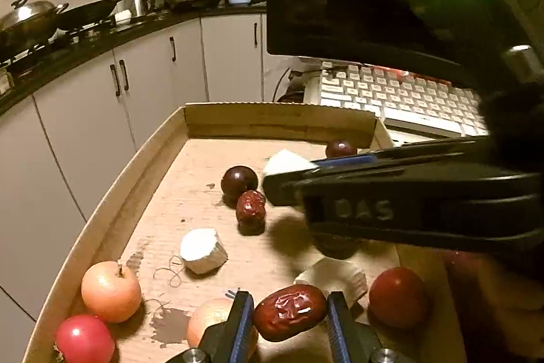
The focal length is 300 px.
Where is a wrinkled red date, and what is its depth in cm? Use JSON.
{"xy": [289, 318], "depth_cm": 11.0}
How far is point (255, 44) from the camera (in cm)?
138.7
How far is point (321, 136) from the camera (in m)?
0.294
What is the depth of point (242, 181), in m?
0.210
